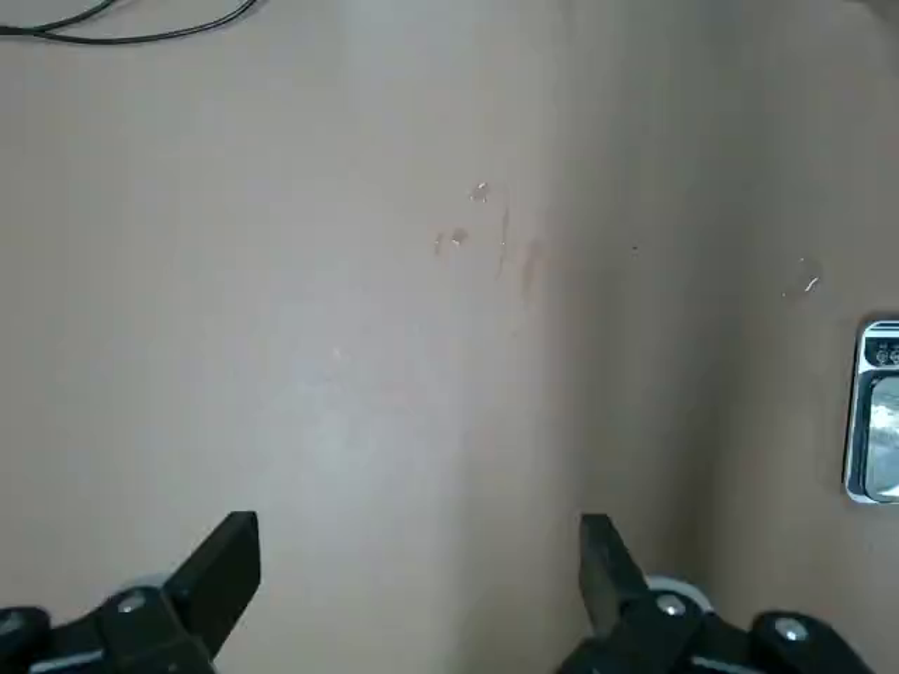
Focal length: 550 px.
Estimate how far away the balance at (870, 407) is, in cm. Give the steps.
Real size: about 20.3 cm
Endpoints: (870, 320), (870, 503)
Apparent size = 503 - 320 = 183 px
Depth = focal length * real size / apparent size = 550 * 20.3 / 183 = 61.0 cm
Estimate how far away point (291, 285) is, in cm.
60.8
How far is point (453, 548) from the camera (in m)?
0.641
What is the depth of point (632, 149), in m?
0.579
